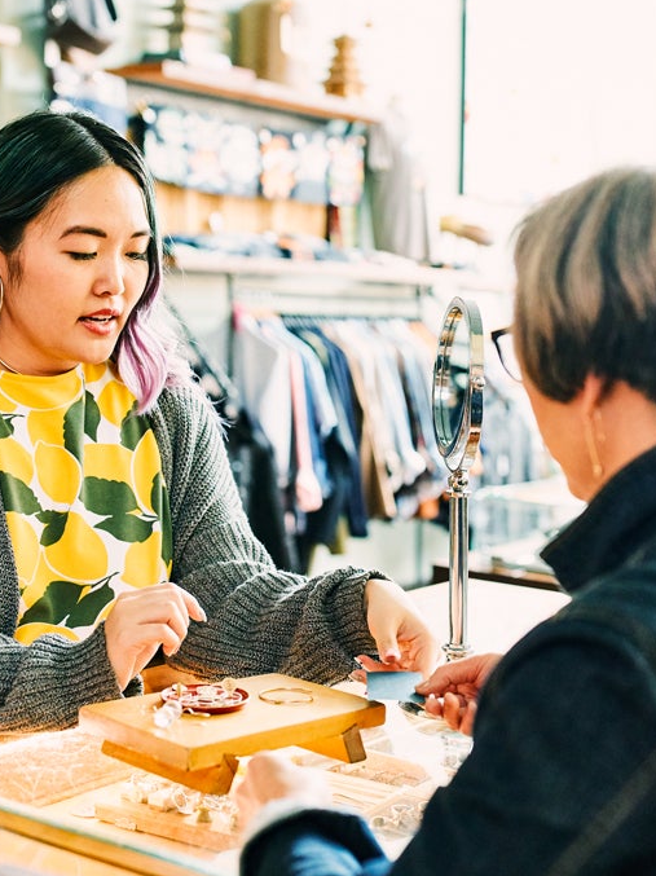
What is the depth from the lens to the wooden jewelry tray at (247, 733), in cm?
134.6
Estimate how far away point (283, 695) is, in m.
1.431
